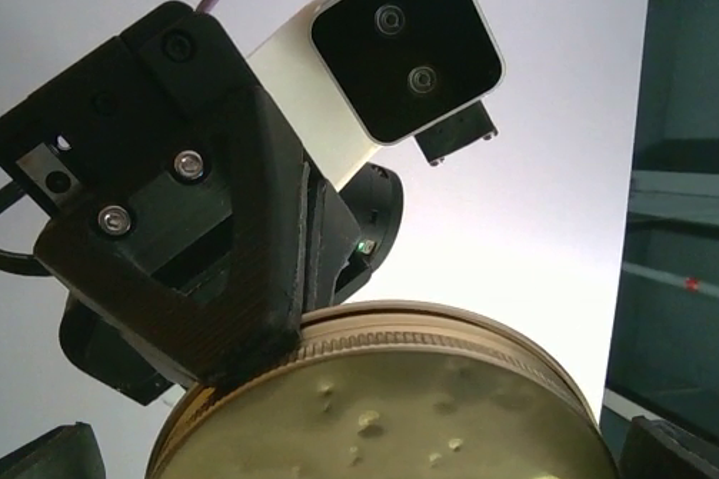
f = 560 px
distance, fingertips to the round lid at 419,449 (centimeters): 1.4
